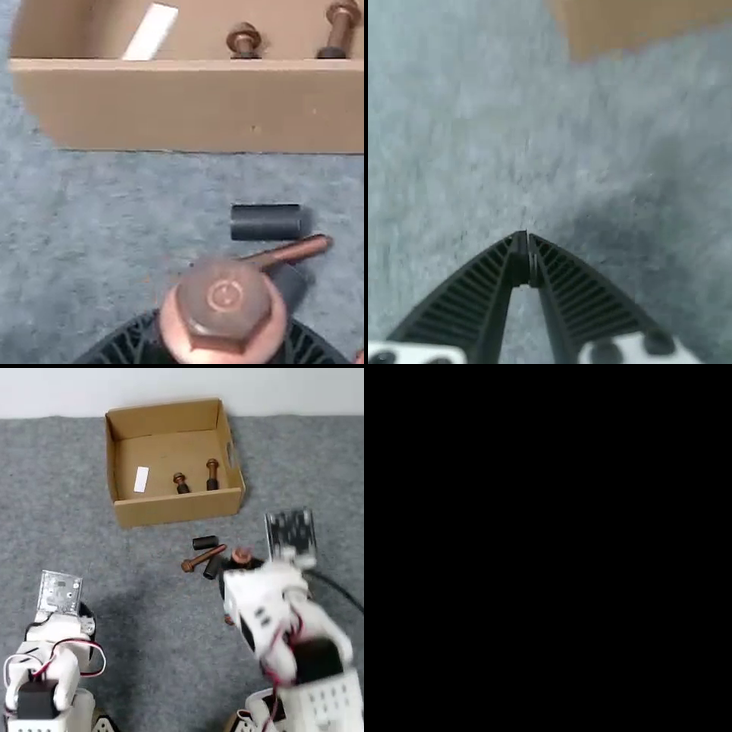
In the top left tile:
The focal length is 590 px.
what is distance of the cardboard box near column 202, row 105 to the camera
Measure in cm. roughly 29.6 centimetres
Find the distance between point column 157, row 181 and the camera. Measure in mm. roughly 329 millimetres
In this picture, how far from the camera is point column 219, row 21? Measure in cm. roughly 38.3 centimetres
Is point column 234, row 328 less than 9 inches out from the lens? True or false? true
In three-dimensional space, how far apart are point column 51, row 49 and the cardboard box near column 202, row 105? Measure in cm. roughly 10.5 centimetres
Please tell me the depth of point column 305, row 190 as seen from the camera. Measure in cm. roughly 30.9 centimetres
